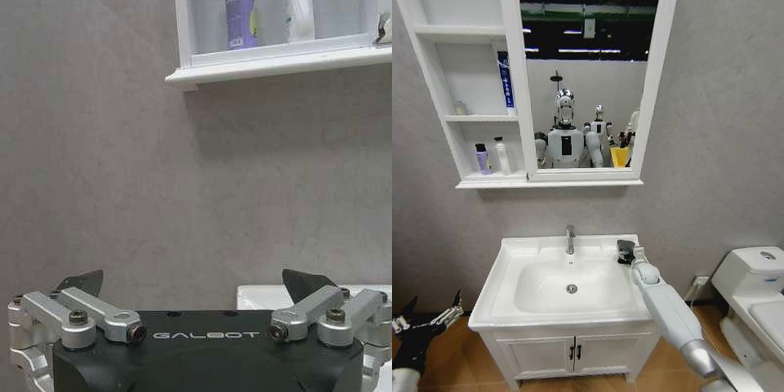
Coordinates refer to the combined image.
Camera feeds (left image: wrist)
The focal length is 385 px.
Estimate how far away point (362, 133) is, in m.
0.633
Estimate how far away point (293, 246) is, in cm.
68.7
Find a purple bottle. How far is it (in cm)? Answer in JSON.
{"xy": [240, 9], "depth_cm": 58.1}
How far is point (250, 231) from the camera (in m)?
0.700
